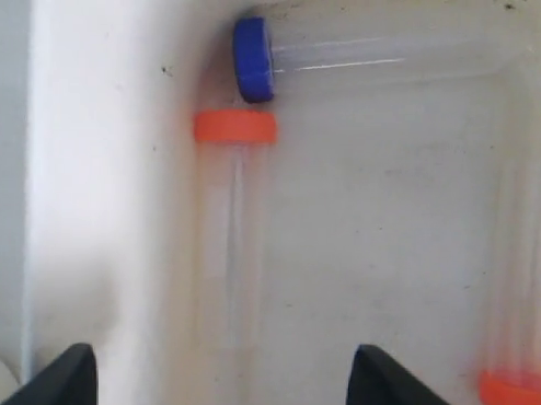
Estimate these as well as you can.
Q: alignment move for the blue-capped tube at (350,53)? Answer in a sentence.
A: Correction is 5.6 centimetres right and 6.6 centimetres up.
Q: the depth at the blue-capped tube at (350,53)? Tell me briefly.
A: Around 23.7 centimetres.
